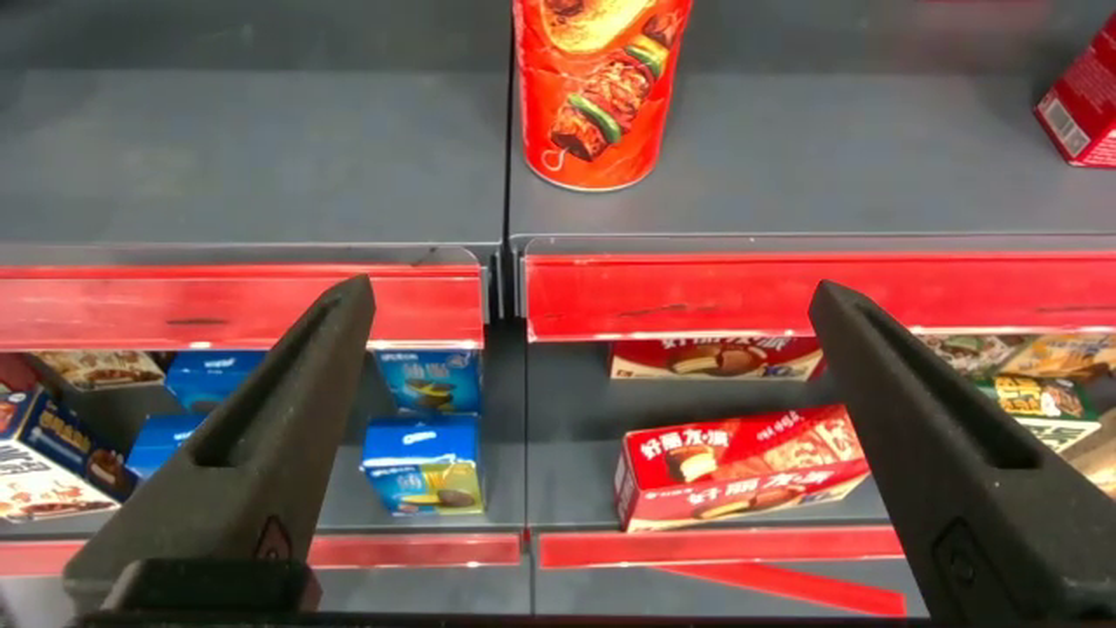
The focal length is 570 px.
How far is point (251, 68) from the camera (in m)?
0.328
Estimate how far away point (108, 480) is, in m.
0.547
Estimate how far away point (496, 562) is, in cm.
58.1
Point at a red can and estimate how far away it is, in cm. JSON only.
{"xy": [598, 46], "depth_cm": 21.1}
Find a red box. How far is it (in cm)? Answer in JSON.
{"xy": [734, 468], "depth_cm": 49.7}
